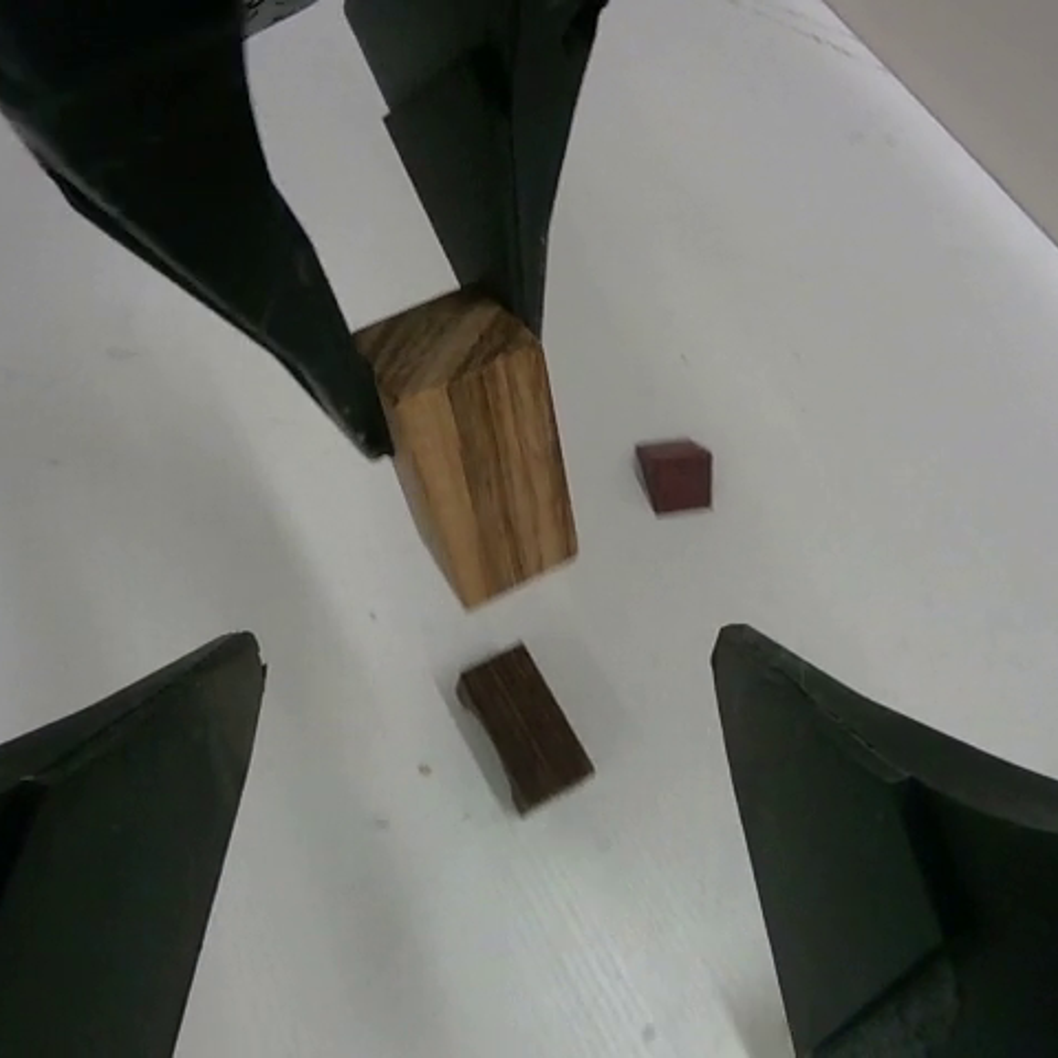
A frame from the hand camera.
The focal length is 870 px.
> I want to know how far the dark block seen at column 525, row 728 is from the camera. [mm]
341mm
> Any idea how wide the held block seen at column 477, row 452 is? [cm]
3.2cm
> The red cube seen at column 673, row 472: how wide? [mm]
36mm
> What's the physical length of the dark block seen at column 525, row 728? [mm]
59mm
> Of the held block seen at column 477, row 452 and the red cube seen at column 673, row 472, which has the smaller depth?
the held block
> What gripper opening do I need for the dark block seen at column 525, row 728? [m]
0.029m
